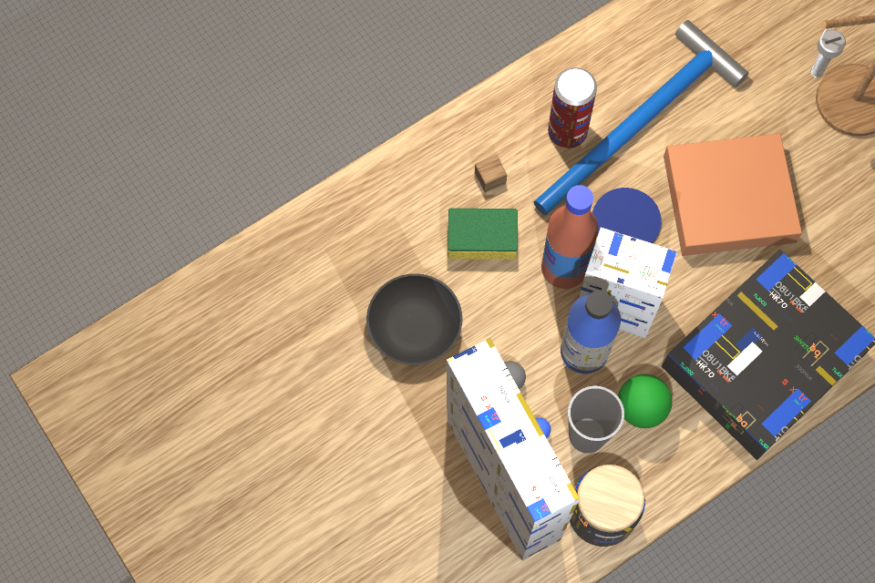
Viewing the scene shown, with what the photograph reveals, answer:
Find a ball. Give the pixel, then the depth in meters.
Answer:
(645, 401), 1.706 meters

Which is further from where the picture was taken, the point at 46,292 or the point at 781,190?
the point at 46,292

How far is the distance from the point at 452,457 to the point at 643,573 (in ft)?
3.110

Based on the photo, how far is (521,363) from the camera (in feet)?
5.875

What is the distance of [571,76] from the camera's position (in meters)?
1.773

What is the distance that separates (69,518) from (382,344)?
3.577ft

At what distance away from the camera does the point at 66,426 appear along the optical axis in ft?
5.804

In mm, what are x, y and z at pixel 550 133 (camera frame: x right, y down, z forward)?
(149, -209, 1878)

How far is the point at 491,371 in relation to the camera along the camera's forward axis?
1508 mm

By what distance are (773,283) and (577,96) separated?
336mm

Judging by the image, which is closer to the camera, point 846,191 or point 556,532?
point 556,532

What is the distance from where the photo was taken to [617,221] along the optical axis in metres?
1.848

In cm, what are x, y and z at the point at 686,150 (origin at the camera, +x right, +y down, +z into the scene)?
(32.4, -18.3, 184.6)

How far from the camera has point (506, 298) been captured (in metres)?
1.819

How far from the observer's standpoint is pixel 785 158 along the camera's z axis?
184.2 centimetres

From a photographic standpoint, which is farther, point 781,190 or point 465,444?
point 781,190

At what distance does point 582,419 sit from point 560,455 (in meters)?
0.053

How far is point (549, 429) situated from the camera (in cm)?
174.0
